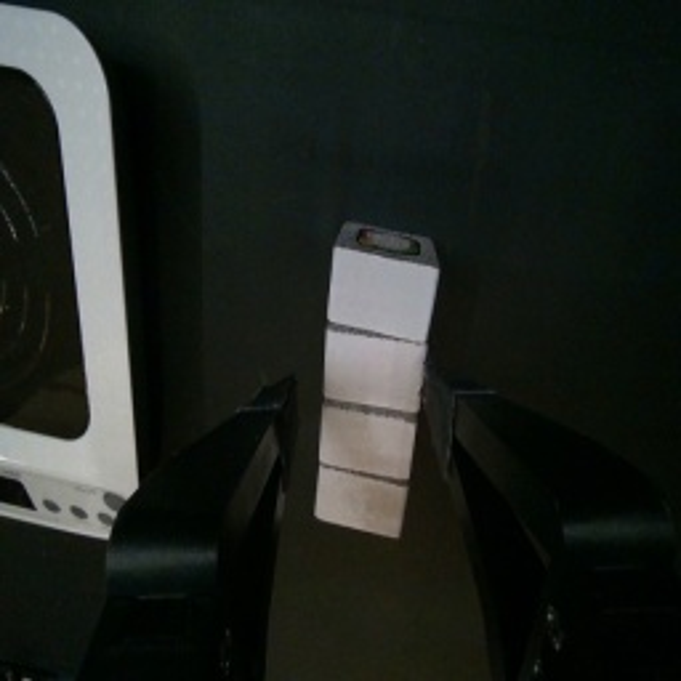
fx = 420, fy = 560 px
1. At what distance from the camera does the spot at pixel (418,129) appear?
16.0 centimeters
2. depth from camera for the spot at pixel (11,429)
18.6 centimeters
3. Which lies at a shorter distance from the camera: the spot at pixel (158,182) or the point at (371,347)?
The point at (371,347)
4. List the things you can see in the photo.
I can see a stack of four white blocks, part of a white appliance with a dark panel and small round buttons, and two black gripper fingers on a dark surface.
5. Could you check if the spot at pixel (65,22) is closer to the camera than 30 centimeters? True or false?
True
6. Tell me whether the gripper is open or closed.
The gripper is open, with a gap between its two fingers.
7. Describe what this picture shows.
Two black gripper fingers reach down on either side of a stack of white blocks on a dark surface, with part of a white appliance at the left edge.
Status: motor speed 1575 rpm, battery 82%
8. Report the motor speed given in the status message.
The motor speed is 1575 rpm.
